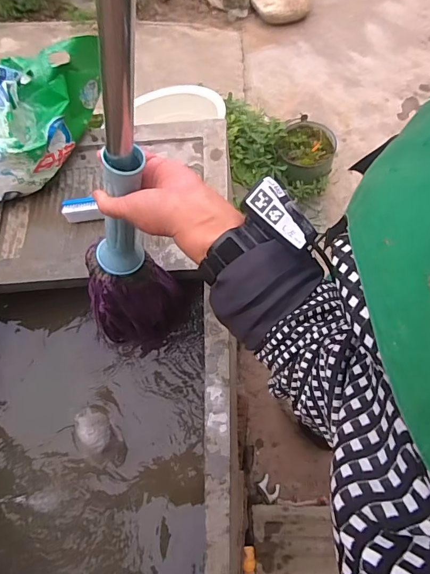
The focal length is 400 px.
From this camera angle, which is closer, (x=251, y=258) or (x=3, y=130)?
(x=251, y=258)

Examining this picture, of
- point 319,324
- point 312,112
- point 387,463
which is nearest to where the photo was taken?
point 387,463

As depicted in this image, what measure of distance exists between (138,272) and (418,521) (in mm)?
462

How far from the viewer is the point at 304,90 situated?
175.9 centimetres

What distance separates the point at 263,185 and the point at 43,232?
553mm

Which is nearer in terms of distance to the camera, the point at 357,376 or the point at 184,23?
the point at 357,376

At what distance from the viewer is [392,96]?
5.767 feet

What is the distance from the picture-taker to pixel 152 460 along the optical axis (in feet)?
2.302

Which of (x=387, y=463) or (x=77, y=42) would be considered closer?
(x=387, y=463)

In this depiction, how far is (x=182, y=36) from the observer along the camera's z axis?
1.860 meters

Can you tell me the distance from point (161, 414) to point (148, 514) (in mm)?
163

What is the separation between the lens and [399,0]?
1992 millimetres

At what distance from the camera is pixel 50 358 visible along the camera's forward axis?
77.3 cm

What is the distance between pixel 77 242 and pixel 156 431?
37.5 cm

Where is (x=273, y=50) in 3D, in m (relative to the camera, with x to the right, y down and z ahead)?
(0.264, -1.045, 1.856)

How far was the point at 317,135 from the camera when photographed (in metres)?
1.508

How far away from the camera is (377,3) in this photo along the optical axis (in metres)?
1.976

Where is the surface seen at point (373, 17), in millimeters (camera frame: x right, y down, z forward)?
(751, -1251, 1949)

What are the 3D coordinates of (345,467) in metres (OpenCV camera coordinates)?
(0.049, 0.069, 0.147)

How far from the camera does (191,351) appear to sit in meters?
0.776

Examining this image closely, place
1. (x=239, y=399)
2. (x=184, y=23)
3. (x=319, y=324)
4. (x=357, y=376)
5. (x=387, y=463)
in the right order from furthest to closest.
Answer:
(x=184, y=23), (x=239, y=399), (x=319, y=324), (x=357, y=376), (x=387, y=463)

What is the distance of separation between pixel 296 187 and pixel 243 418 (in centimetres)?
82.6

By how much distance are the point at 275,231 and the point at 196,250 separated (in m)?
0.072
